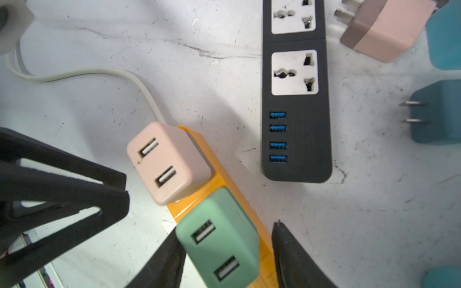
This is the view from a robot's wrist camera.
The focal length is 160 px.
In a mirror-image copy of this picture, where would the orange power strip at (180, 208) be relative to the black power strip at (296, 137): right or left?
Right.
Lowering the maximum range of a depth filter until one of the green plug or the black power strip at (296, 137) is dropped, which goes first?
The black power strip.
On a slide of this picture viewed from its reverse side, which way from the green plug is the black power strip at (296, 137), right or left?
Left.
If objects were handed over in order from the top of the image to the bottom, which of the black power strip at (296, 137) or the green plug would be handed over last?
The green plug.
